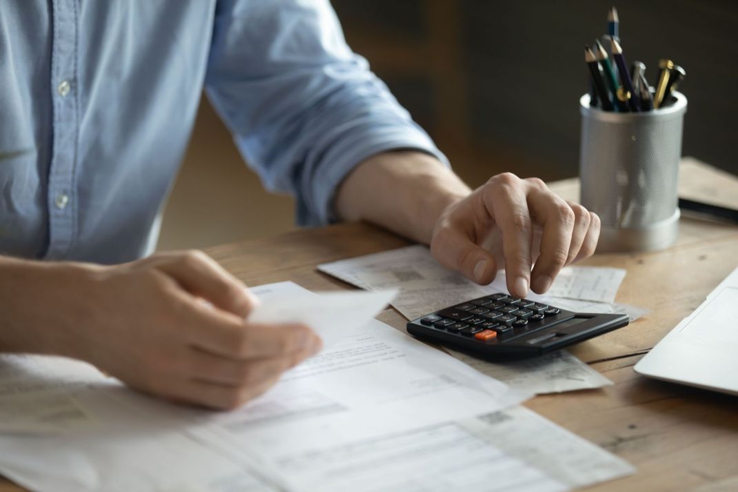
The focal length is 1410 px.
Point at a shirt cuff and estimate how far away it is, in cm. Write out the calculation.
Pixel: (352, 159)
Edge pixels: (297, 210), (419, 127)
Span in pixels = sqrt((419 - 297)^2 + (210 - 127)^2) = 148 px
Real span ≈ 11.9 cm
Distance = focal length * real span / span in pixels = 1410 * 11.9 / 148 = 113.4 cm
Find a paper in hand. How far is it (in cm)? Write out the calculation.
Pixel: (322, 310)
Edge pixels: (250, 315), (394, 297)
Span in pixels = sqrt((394 - 250)^2 + (315 - 297)^2) = 145 px
Real span ≈ 7.8 cm
Distance = focal length * real span / span in pixels = 1410 * 7.8 / 145 = 75.8 cm
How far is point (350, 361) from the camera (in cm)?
84.1
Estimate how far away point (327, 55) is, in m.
1.198
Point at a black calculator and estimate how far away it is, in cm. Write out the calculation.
Pixel: (509, 326)
Edge pixels: (407, 326), (626, 322)
Span in pixels = sqrt((626 - 407)^2 + (326 - 322)^2) = 219 px
Real span ≈ 13.4 cm
Distance = focal length * real span / span in pixels = 1410 * 13.4 / 219 = 86.3 cm
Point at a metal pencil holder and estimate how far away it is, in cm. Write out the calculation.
Pixel: (632, 174)
Edge pixels: (630, 114), (635, 250)
Span in pixels = sqrt((635 - 630)^2 + (250 - 114)^2) = 136 px
Real span ≈ 9.9 cm
Distance = focal length * real span / span in pixels = 1410 * 9.9 / 136 = 102.6 cm
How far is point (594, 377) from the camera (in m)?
0.823
